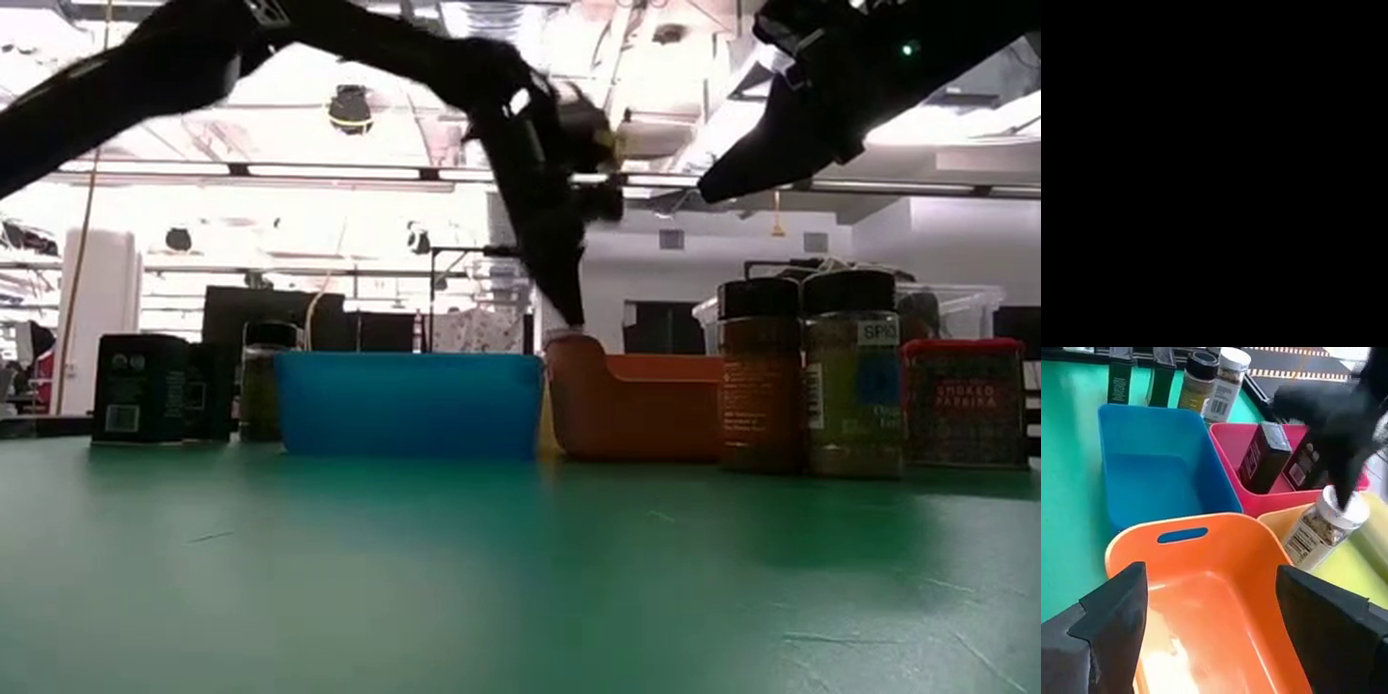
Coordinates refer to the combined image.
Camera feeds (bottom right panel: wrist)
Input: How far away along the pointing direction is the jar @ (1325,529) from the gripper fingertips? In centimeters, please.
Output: ~16.1 centimetres
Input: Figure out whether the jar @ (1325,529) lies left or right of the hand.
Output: Right
